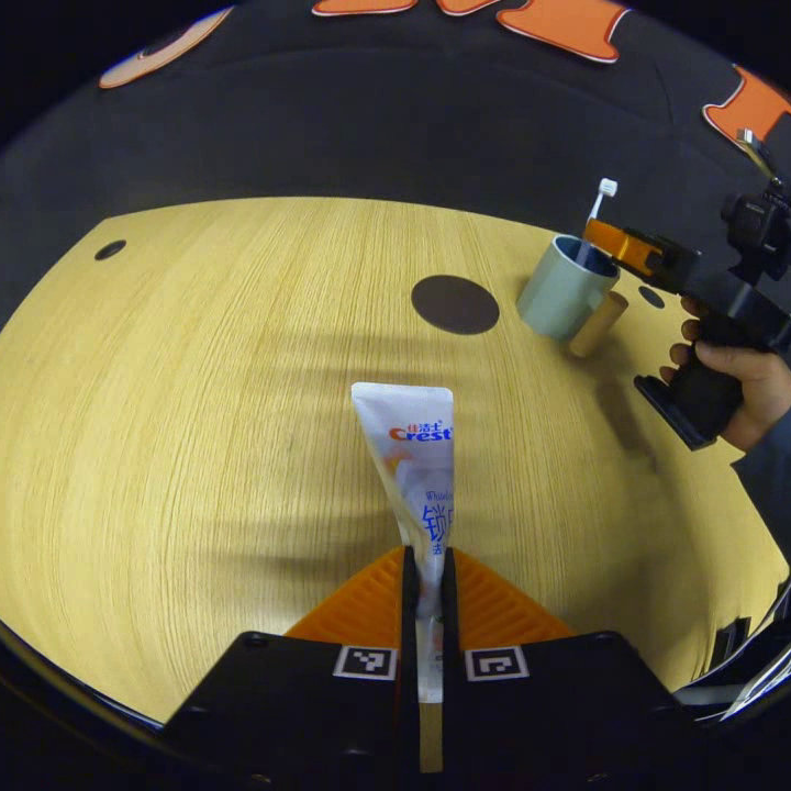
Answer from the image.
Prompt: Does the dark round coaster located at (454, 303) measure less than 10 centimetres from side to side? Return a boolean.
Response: True

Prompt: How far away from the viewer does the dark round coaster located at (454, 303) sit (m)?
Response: It's about 0.318 metres away.

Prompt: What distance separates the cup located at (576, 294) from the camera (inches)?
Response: It's roughly 10.6 inches from the lens.

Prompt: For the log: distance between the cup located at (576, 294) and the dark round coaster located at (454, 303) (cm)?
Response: Roughly 11.3 centimetres in a straight line.

